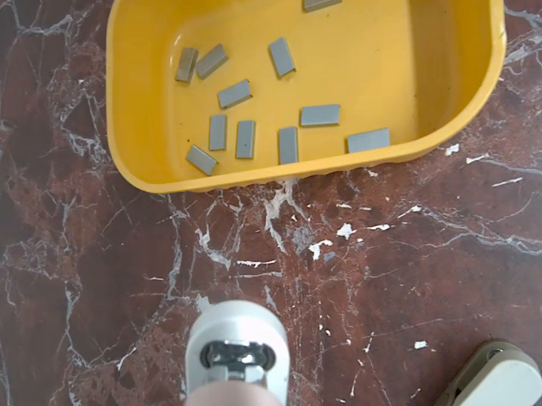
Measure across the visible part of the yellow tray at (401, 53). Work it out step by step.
Real size ≈ 24.7 cm
Edge pixels: (107, 59), (503, 11)
Size in the image = sqrt((503 - 107)^2 + (59 - 11)^2) = 399 px
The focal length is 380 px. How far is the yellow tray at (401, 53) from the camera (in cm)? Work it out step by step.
Depth = focal length * real size / size in the image = 380 * 24.7 / 399 = 23.5 cm
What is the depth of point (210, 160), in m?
0.31
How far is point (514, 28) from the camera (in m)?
0.23
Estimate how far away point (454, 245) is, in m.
0.24
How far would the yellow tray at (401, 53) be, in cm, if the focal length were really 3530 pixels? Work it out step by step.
Depth = focal length * real size / size in the image = 3530 * 24.7 / 399 = 218.5 cm
